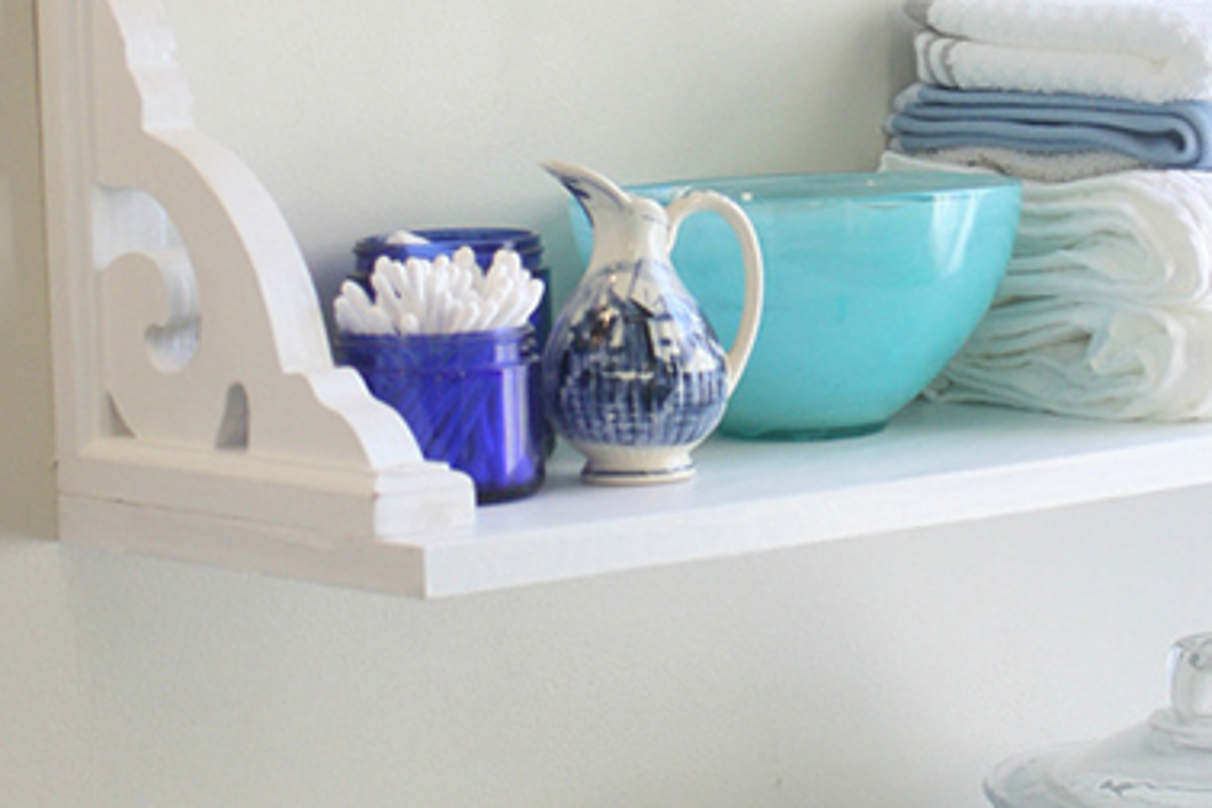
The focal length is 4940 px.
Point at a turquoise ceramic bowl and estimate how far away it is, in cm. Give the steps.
Pixel: (848, 286)
Opposite edges: (716, 331), (1018, 226)
Size in pixels = sqrt((1018 - 716)^2 + (331 - 226)^2) = 320 px
True size ≈ 11.2 cm
Depth = focal length * true size / size in pixels = 4940 * 11.2 / 320 = 172.9 cm
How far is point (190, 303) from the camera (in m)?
1.663
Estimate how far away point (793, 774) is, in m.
1.893
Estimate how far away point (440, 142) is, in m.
1.786
